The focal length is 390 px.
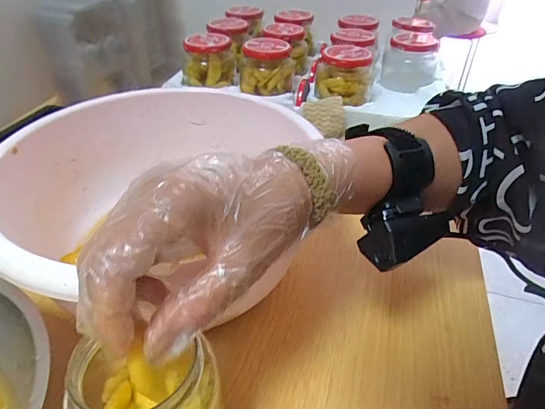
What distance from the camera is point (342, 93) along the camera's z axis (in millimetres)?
550

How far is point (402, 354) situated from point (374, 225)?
135mm

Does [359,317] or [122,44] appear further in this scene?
[122,44]

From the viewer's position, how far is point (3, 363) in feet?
1.012

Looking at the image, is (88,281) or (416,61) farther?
(416,61)

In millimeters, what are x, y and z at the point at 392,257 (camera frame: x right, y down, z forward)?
(80, 35, 261)

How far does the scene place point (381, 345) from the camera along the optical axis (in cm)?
34.8

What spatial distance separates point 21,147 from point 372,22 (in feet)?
1.929

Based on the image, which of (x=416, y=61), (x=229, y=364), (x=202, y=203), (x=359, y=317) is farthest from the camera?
(x=416, y=61)

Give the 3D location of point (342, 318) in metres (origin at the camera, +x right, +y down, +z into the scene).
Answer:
(0.065, 0.107, 0.369)

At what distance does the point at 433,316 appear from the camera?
372 mm

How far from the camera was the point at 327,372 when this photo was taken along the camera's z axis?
32.6 cm

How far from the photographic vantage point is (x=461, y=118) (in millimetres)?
292

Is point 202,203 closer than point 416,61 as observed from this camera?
Yes

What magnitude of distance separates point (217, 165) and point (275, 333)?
20.7cm

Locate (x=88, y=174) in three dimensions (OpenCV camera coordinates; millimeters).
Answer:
(-211, -35, 452)

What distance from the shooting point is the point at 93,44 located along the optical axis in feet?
2.226

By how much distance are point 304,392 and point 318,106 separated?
345mm

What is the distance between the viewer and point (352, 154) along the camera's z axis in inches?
9.75

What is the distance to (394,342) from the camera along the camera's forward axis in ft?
1.151

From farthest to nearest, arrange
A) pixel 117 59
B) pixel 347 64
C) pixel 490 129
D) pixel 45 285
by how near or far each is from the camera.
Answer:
1. pixel 117 59
2. pixel 347 64
3. pixel 490 129
4. pixel 45 285

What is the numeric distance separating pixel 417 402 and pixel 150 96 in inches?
15.81
